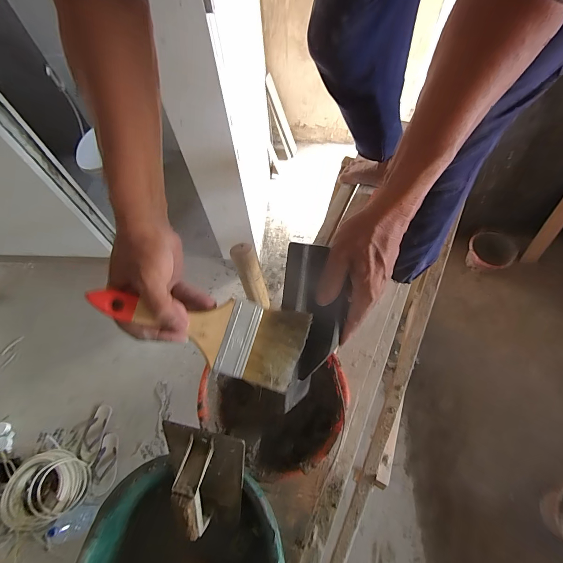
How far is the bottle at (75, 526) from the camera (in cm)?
110.1
